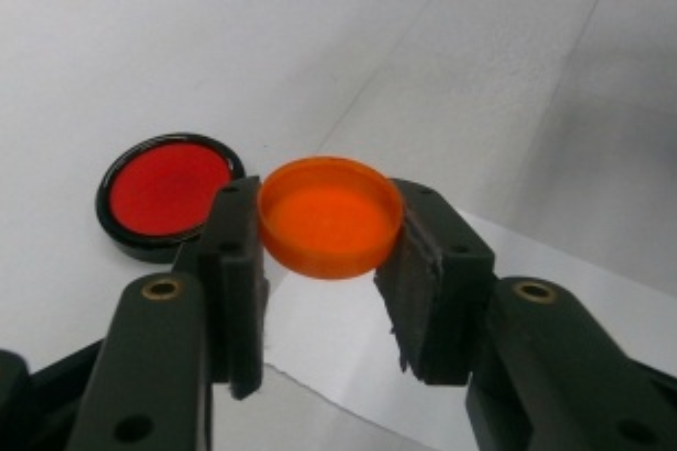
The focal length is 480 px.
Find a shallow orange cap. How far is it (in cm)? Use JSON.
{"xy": [330, 203], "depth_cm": 8.3}
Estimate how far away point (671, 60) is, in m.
0.261
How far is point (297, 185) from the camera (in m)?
0.085
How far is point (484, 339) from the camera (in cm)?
6.6
